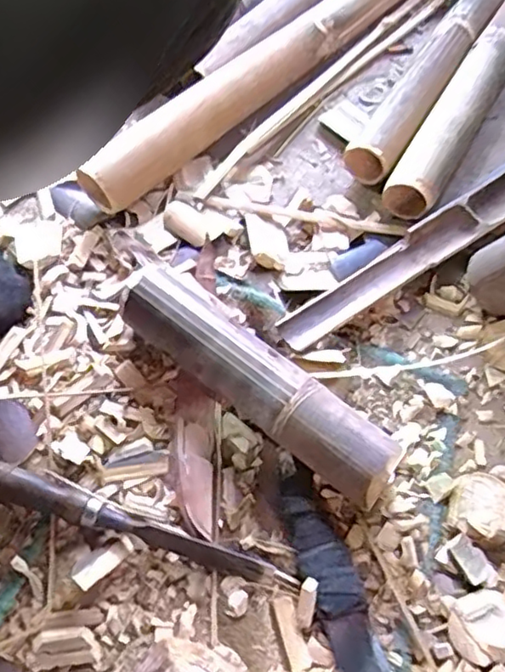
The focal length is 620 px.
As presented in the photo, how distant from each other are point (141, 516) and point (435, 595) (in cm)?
22.7

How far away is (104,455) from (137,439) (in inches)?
1.13

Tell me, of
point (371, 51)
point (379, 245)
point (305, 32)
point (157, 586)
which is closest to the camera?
point (157, 586)

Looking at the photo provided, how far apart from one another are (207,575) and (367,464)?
0.478ft

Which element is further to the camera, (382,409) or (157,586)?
(382,409)

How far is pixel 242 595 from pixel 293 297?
0.26 meters

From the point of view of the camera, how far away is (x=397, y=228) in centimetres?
59.6

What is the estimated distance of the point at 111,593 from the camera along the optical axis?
0.47m

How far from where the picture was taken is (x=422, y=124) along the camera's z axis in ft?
2.02

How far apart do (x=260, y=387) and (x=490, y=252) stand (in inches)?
9.66

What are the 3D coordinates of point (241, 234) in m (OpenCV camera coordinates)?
(-0.011, -0.101, 0.614)

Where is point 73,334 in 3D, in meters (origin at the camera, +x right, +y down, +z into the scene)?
(-0.160, -0.002, 0.563)

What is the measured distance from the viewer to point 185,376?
54.3 centimetres

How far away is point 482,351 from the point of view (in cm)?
54.2

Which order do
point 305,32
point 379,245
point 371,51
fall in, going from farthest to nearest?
1. point 371,51
2. point 305,32
3. point 379,245

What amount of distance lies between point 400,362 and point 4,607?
0.36 metres

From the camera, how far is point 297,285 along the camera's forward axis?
23.09 inches

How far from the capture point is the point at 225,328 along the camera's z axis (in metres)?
0.50

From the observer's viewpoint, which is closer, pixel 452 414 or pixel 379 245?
pixel 452 414

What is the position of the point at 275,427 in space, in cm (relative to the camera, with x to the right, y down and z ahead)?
(1.8, 7.0, 47.4)

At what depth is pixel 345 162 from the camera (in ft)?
2.15

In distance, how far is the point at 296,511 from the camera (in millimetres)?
473

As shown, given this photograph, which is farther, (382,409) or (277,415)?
(382,409)
